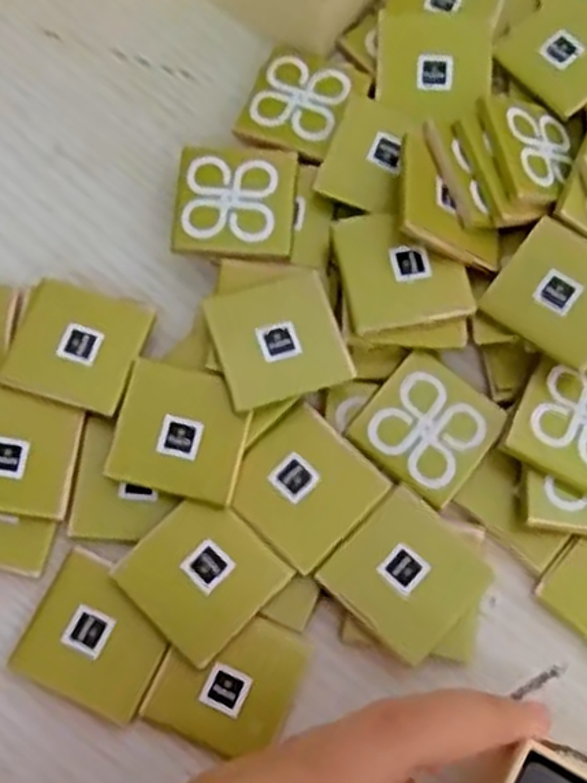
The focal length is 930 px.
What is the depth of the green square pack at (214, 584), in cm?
25.4
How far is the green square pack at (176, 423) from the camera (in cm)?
26.2
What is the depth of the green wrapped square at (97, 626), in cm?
25.1
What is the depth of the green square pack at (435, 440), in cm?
26.9
